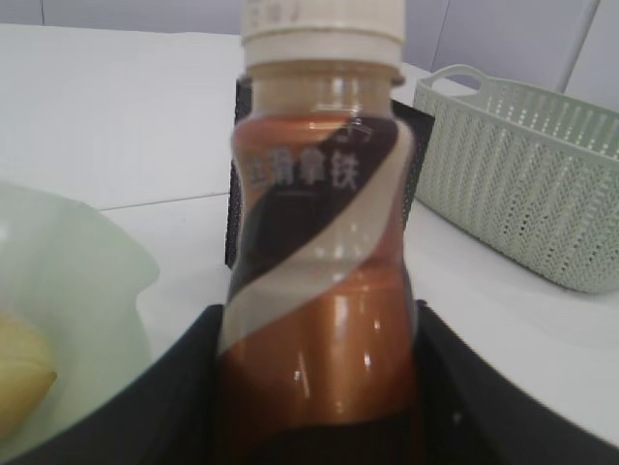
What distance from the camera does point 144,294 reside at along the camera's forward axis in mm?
224

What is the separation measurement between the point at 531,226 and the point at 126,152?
0.286 m

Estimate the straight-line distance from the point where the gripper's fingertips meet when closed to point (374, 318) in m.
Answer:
0.035

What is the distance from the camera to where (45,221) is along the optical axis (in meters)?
0.264

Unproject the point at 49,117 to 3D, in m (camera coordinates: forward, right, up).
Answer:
(0.377, -0.204, 0.077)

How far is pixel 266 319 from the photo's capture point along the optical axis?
8.9 centimetres

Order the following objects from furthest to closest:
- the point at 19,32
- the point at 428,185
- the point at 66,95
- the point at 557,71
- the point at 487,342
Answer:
the point at 557,71, the point at 19,32, the point at 66,95, the point at 428,185, the point at 487,342

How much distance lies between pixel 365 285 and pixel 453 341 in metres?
0.024

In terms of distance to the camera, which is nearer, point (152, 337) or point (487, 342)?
point (152, 337)

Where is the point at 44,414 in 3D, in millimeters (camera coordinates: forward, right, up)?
(169, -93, -69)

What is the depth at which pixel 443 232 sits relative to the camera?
321mm

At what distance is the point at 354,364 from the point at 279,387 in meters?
0.014

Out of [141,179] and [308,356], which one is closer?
[308,356]

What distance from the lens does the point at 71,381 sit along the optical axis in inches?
7.15

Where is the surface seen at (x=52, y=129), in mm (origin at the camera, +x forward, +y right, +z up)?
(359, -192, 65)

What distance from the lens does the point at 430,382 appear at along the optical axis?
9.6 cm

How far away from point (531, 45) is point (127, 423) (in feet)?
2.947

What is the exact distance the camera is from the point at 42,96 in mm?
410

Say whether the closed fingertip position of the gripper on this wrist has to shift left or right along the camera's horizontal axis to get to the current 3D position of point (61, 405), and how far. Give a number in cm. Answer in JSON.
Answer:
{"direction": "left", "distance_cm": 9.2}

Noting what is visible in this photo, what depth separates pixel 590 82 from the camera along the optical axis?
0.742 metres

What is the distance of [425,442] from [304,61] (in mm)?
80

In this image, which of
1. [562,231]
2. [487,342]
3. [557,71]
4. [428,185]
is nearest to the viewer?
[487,342]

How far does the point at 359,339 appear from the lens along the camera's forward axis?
8.7 centimetres

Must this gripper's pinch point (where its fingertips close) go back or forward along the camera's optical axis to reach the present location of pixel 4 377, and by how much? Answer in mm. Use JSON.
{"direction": "forward", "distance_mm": 42}

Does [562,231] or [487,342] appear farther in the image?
[562,231]

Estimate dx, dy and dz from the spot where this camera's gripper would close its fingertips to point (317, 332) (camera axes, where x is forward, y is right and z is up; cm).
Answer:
(-3.5, -0.1, 1.1)

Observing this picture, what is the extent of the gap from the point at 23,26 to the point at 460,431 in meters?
0.703
